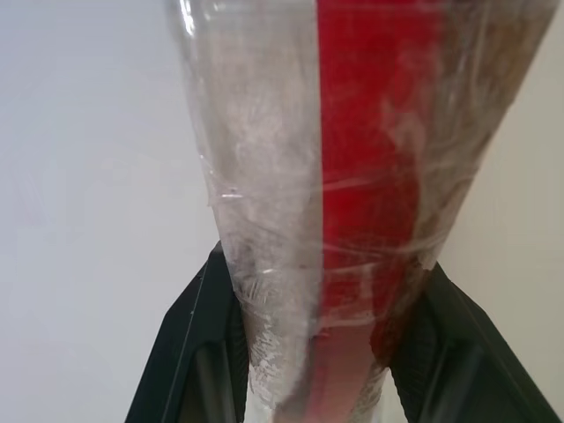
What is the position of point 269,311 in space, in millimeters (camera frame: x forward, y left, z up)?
(65, 2, -19)

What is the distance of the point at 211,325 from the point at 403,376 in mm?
42

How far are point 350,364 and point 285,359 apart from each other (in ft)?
0.042

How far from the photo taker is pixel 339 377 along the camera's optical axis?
70 millimetres

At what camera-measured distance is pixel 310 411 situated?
75 millimetres

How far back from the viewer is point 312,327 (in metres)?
0.064

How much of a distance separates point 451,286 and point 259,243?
0.134ft

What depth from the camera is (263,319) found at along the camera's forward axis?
6.7 centimetres

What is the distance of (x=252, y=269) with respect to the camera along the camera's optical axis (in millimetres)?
64

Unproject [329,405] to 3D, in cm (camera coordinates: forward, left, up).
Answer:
(7.5, -1.0, -4.2)

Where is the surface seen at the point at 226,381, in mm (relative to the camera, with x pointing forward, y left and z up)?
(68, 11, -33)

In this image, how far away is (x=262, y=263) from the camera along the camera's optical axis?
2.46 inches

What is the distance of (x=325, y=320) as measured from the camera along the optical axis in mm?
63

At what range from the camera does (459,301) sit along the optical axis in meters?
0.067

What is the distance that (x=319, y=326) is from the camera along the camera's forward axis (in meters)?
0.064
